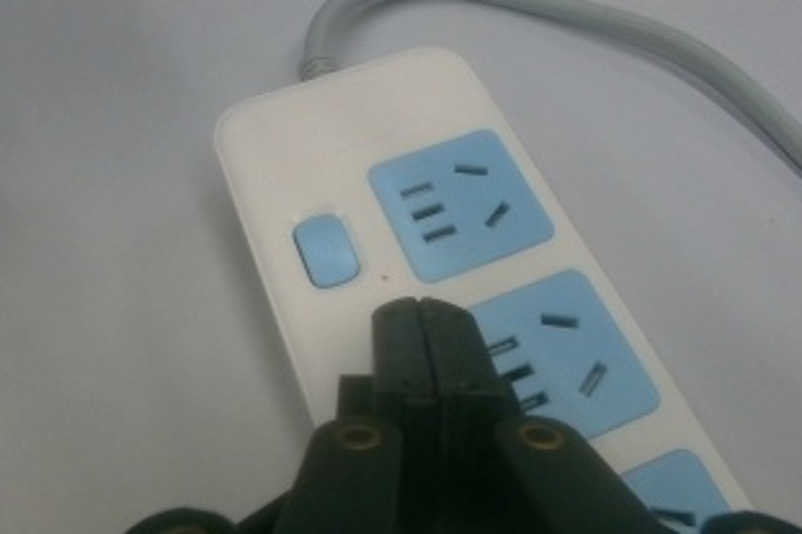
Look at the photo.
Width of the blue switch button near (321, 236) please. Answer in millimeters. 12 millimeters
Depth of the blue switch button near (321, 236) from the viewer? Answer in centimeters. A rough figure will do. 13 centimeters
